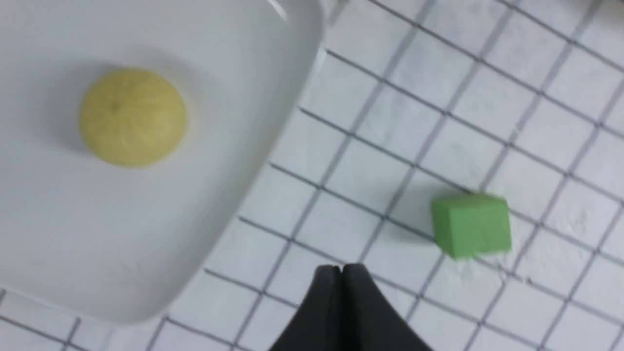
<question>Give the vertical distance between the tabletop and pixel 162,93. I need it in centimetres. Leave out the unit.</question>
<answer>3.9</answer>
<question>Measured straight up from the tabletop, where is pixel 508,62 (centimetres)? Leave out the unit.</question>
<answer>0.0</answer>
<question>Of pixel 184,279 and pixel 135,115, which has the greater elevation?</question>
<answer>pixel 135,115</answer>
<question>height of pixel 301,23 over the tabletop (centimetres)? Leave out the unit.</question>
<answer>2.1</answer>
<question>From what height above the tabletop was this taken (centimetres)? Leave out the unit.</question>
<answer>28.1</answer>
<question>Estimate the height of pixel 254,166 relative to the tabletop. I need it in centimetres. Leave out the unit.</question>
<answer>1.5</answer>
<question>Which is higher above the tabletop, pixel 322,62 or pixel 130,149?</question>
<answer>pixel 130,149</answer>
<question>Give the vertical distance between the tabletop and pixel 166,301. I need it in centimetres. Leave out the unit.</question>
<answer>2.0</answer>
